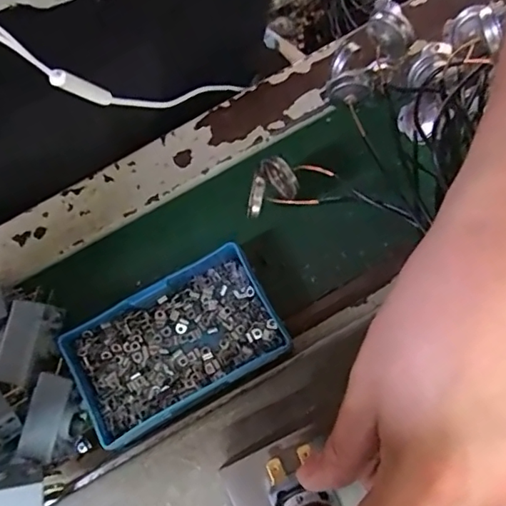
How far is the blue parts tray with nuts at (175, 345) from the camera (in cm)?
29.6
